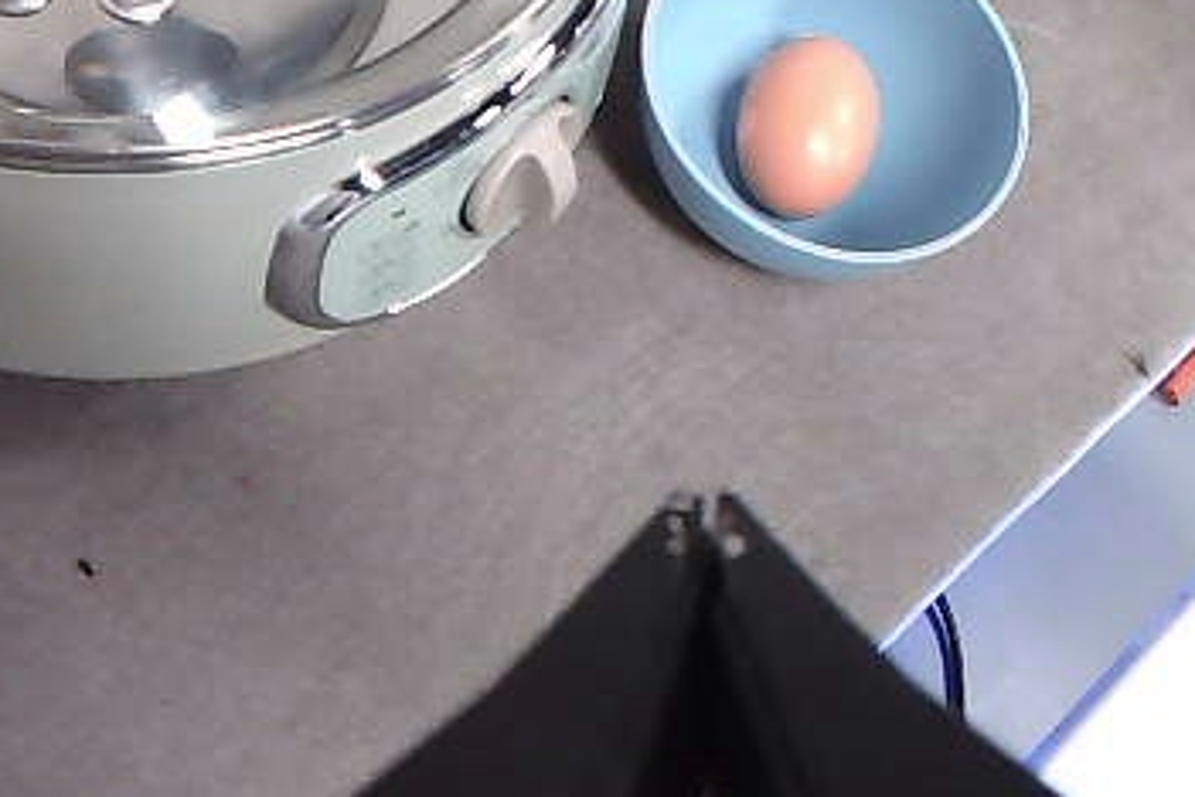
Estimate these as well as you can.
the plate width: Not in frame.
gripper opening for the brown egg: 43 mm.
